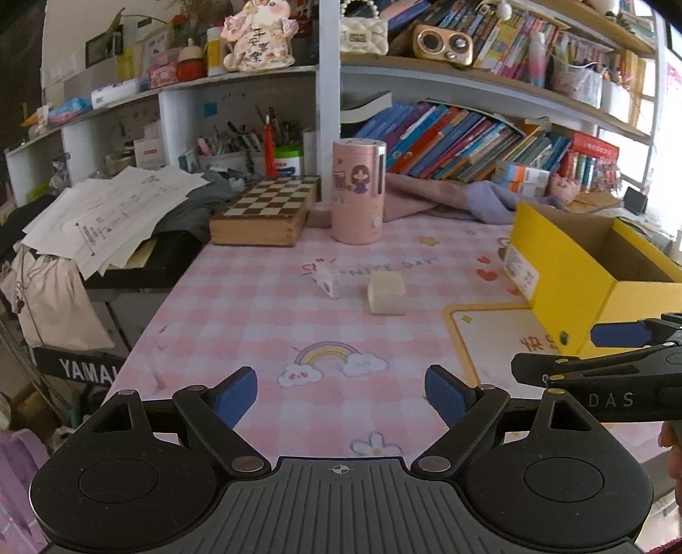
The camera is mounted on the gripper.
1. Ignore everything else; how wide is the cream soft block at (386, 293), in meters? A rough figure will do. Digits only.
0.04
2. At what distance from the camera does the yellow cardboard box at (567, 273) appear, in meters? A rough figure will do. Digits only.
0.30
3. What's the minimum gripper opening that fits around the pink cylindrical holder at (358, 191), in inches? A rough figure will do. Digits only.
3
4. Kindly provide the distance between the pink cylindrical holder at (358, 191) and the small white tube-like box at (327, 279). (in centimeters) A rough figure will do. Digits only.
15
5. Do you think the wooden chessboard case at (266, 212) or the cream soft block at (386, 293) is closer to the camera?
cream soft block
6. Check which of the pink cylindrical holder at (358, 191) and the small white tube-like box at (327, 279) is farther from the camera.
pink cylindrical holder
